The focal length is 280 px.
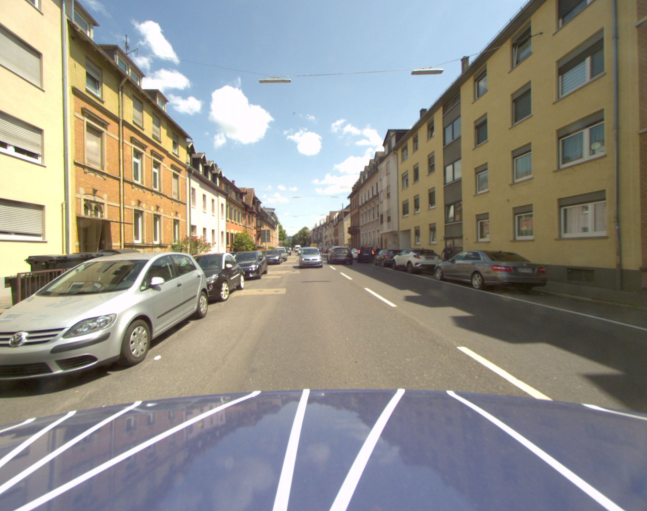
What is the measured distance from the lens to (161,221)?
17273 mm

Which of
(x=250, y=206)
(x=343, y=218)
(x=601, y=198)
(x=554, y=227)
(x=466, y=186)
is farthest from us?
(x=343, y=218)

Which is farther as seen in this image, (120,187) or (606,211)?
(120,187)

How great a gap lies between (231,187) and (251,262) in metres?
24.0

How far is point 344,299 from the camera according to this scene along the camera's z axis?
356 inches

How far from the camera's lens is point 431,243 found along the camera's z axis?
75.7 feet

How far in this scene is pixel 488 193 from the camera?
1611cm

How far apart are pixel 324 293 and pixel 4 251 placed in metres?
10.3

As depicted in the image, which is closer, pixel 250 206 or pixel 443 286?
pixel 443 286

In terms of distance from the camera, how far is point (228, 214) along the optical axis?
33.5m

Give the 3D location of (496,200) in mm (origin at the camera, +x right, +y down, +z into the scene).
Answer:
(9046, -2890, 15312)

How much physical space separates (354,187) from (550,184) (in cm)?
4555

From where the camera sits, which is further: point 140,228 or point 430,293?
point 140,228

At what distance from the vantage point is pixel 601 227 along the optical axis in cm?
1071

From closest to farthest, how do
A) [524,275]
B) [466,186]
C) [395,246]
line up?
1. [524,275]
2. [466,186]
3. [395,246]

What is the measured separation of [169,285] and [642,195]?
13271 millimetres

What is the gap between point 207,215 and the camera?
2580cm

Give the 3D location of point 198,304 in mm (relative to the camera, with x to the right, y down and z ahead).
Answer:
(-2835, 1104, 6136)

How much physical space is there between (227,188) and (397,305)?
3110 centimetres

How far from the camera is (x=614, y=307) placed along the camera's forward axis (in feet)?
27.0

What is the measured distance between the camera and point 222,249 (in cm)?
3015

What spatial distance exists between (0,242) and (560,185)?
65.4 feet

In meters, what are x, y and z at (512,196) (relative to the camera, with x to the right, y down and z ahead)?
(9.12, -2.89, 14.14)
